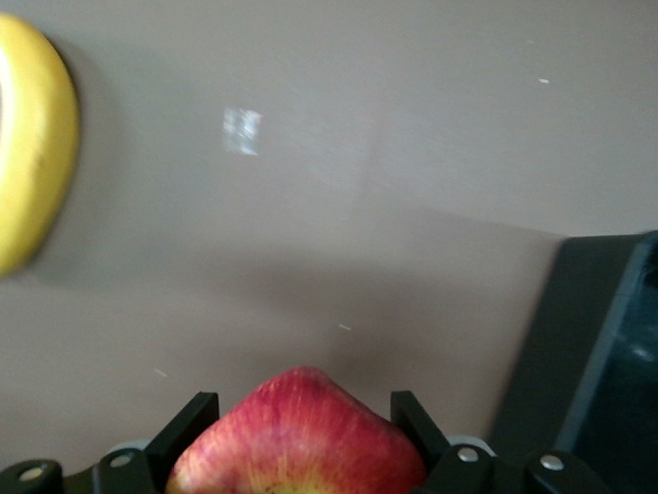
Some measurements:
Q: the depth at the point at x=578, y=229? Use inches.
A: ~12.0 inches
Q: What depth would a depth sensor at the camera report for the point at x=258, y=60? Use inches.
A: ~11.9 inches
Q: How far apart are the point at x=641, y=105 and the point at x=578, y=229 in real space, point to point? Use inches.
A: ~3.7 inches
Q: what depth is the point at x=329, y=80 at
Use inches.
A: ~11.8 inches
